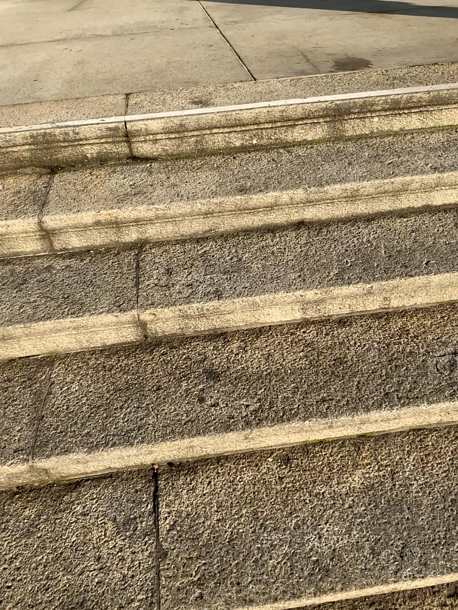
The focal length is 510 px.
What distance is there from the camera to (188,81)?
1.99 m

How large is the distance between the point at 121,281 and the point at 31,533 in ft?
2.12

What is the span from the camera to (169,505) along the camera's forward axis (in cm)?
114

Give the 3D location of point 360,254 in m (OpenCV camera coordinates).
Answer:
(0.38, -0.12, 1.43)

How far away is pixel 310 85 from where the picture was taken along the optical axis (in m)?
1.83

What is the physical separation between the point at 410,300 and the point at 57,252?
3.41ft

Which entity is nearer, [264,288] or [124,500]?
[124,500]

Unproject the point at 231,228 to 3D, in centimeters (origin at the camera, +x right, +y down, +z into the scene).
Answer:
(1, -21, 153)

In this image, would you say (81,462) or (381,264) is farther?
(381,264)

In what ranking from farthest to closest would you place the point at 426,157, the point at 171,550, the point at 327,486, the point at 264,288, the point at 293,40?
the point at 293,40, the point at 426,157, the point at 264,288, the point at 327,486, the point at 171,550

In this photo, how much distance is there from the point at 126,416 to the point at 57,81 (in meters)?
1.58

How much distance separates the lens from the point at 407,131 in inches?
68.9

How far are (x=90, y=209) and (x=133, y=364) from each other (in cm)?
47

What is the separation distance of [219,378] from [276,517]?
1.13ft

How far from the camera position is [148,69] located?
7.20ft

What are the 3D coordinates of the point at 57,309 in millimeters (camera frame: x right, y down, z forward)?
(-439, 29, 1301)

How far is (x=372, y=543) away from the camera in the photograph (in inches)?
41.2

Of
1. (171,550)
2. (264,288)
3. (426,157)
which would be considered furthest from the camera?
(426,157)

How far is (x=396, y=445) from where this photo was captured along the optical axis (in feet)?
4.07

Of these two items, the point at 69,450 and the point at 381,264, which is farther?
the point at 381,264

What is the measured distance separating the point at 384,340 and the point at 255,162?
0.71 metres

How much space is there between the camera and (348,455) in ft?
4.04

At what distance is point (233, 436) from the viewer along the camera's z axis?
1141 mm
